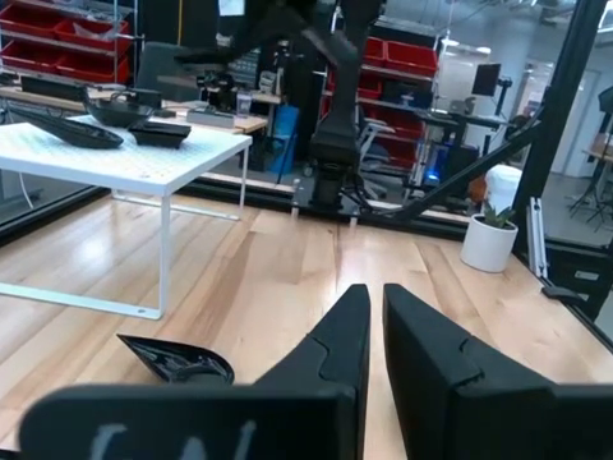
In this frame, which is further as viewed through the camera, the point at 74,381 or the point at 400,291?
the point at 74,381

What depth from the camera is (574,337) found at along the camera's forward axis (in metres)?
0.481

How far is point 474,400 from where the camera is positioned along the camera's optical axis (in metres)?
0.053

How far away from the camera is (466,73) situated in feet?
10.852

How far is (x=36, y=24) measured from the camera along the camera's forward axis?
10.546 ft

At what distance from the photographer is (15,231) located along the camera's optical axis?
52.1 cm

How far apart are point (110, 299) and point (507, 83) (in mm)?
3482

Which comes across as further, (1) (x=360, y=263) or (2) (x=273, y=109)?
(2) (x=273, y=109)

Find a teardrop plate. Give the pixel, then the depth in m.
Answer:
(178,362), 0.330 m

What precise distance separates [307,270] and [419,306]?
473 mm

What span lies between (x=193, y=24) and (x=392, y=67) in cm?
178.4

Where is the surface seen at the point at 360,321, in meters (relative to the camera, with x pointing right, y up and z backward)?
(0.011, -0.018, -0.081)

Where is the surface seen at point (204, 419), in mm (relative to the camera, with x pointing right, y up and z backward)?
(-8, -16, -35)

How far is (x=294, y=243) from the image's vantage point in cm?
63.8

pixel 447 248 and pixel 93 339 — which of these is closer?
pixel 93 339

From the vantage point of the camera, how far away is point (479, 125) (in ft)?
10.562

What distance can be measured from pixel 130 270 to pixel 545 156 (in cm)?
68.3

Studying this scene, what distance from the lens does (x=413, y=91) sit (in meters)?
3.373
